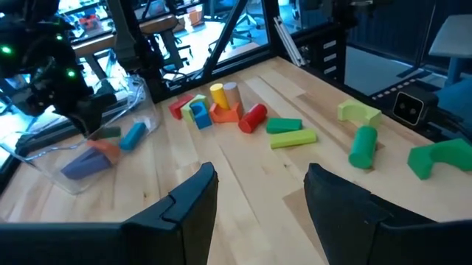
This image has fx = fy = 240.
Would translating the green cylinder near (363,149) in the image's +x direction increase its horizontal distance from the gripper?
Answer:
Yes.
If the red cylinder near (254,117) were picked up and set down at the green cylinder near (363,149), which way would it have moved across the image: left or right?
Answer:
Right.
